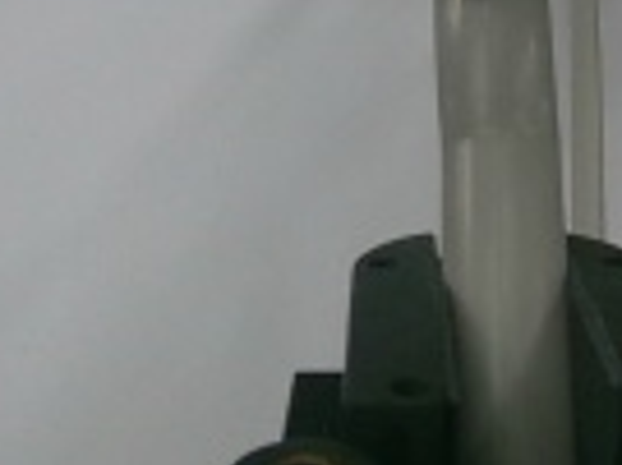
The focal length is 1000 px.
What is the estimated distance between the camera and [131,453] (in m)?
0.257

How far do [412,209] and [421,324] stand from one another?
18.9 cm

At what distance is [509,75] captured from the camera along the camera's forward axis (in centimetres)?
12.6

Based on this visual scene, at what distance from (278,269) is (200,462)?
0.058 metres

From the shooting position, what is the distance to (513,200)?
11.5cm

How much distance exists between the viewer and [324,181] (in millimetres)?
293

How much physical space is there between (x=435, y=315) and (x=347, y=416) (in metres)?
0.018

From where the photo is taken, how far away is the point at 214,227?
29.2 cm

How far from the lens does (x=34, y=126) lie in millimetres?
333

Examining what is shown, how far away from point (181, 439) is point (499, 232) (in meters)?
0.162

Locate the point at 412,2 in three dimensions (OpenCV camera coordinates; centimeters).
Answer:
(3.4, -7.6, 32.8)

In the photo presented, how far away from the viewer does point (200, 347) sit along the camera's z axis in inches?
10.62

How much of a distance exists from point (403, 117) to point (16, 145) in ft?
0.411

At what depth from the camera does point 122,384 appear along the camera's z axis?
26.9 centimetres

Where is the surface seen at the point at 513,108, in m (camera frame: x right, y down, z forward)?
(0.026, -0.016, 0.124)

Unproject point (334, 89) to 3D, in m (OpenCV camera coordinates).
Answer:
(0.008, -0.044, 0.313)

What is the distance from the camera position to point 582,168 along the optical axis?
0.267 metres

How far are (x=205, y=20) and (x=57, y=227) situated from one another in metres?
0.090
